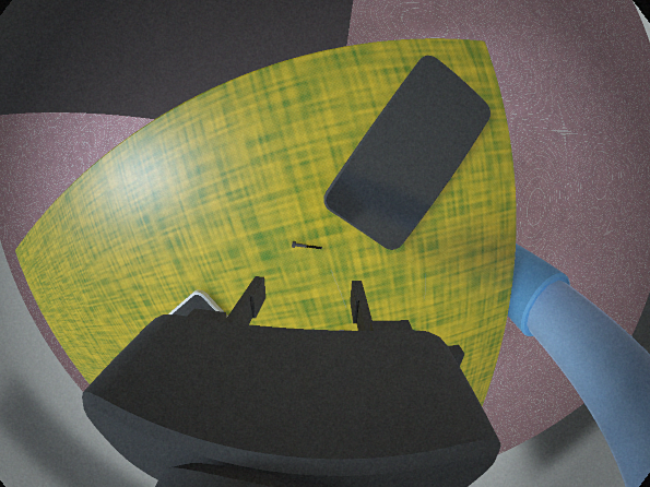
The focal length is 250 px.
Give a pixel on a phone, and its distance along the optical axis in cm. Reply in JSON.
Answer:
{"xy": [409, 154], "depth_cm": 17.1}

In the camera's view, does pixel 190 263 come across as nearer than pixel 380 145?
No

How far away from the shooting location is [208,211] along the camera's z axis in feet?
0.648

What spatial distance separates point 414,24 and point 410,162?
1.149 meters

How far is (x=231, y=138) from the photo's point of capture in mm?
177

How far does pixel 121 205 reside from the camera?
0.643 ft

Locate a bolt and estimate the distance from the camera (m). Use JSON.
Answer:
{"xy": [305, 246], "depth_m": 0.201}

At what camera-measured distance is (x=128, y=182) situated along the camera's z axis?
0.188 metres

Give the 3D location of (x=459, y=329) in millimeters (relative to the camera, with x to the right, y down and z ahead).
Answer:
(149, 94, 234)

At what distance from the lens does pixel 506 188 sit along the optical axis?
18.2cm

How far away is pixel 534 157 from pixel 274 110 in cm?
142.1

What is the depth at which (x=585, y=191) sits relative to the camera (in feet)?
3.102

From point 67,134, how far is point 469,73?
82.85 inches

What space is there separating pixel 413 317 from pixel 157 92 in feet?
3.280

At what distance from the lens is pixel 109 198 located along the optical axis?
0.193 meters

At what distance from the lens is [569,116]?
2.643ft

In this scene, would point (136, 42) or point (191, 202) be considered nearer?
point (191, 202)

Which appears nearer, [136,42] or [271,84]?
[271,84]

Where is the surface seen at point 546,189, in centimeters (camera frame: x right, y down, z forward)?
(124.7, -31.0, 97.2)
